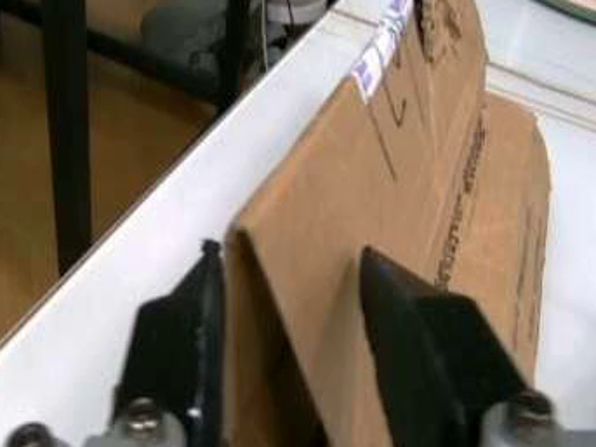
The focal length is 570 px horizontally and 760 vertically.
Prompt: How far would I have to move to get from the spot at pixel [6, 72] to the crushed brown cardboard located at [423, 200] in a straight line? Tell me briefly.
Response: Close to 1846 mm.

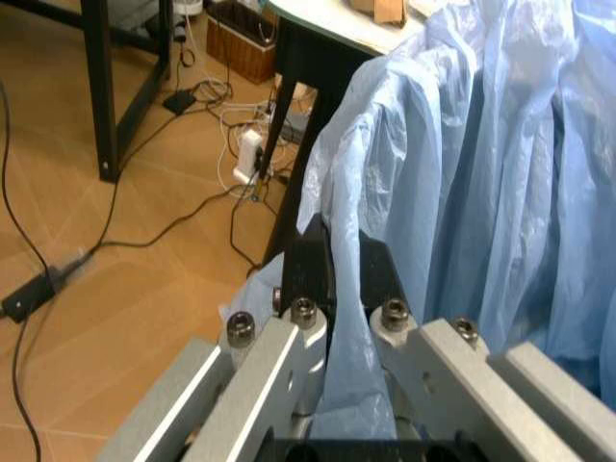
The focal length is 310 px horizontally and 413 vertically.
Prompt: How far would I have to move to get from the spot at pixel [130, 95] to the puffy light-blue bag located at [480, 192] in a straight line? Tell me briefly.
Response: Close to 1668 mm.

